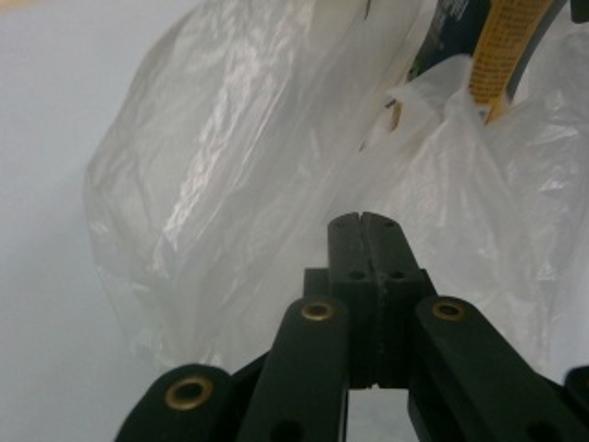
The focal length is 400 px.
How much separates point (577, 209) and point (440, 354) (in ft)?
0.644

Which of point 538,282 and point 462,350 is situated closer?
point 462,350

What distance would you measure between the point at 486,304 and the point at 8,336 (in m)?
0.191

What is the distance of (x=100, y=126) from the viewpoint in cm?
22.5

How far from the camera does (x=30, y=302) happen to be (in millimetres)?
164

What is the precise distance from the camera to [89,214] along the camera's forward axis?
188mm

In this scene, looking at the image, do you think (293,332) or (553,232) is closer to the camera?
(293,332)

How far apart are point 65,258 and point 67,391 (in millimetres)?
57

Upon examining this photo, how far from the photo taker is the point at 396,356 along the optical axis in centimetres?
7.9

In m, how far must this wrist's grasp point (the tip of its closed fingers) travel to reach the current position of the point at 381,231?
0.012

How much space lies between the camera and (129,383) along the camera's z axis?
0.482 feet

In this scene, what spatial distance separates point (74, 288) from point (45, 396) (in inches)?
1.66

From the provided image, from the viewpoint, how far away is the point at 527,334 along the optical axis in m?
0.164

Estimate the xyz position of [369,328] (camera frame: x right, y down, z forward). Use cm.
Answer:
(1.5, 2.2, 7.9)

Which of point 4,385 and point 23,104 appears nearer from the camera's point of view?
point 4,385

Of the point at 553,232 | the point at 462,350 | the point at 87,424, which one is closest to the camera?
the point at 462,350

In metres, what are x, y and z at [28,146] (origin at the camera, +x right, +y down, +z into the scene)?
(-0.137, -0.038, 0.213)

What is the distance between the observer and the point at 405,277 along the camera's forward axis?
80mm

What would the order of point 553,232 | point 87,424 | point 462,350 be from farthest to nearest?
1. point 553,232
2. point 87,424
3. point 462,350

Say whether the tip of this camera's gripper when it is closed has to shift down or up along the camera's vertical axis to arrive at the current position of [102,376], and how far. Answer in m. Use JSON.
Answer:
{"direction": "down", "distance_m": 0.050}

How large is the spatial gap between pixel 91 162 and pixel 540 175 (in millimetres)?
239

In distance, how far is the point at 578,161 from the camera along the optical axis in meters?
0.224

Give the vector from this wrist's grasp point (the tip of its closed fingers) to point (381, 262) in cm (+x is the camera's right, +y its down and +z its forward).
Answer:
(0.1, 0.3, -2.5)

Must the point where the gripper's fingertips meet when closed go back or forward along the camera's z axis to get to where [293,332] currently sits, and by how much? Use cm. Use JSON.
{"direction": "back", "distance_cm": 4.5}

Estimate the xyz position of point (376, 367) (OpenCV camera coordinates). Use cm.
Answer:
(1.7, 2.9, 7.9)

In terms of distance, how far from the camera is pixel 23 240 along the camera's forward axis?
180 mm

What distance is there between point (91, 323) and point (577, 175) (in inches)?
10.08
